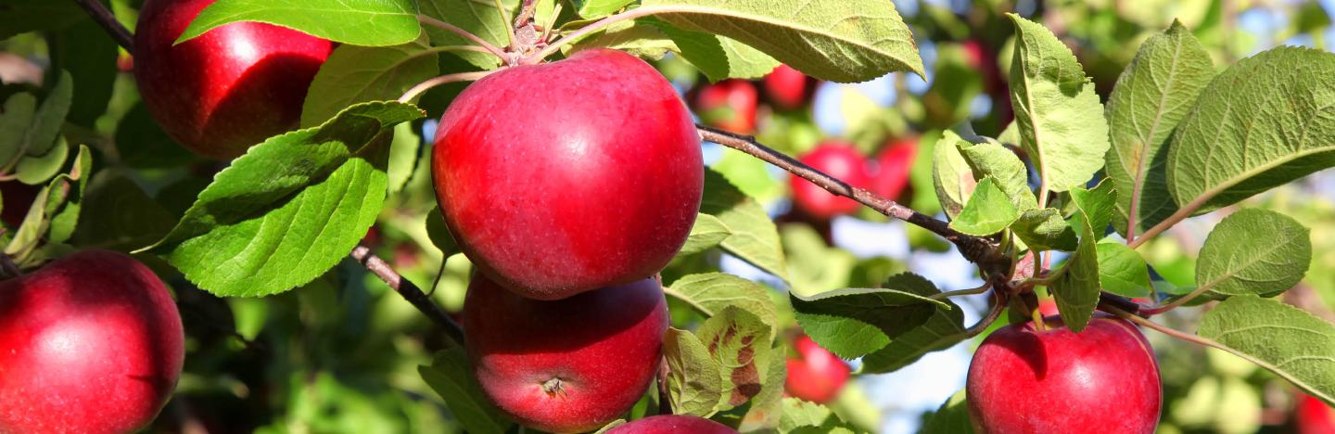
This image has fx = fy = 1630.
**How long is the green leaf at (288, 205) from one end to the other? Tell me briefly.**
Maybe 3.2 inches.

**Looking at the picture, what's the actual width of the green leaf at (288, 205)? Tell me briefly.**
1.6 inches, roughly.

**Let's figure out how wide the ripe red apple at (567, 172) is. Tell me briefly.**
roughly 2.8 inches

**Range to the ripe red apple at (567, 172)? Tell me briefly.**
About 17.0 inches.

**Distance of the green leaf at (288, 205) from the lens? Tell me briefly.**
Around 18.3 inches.

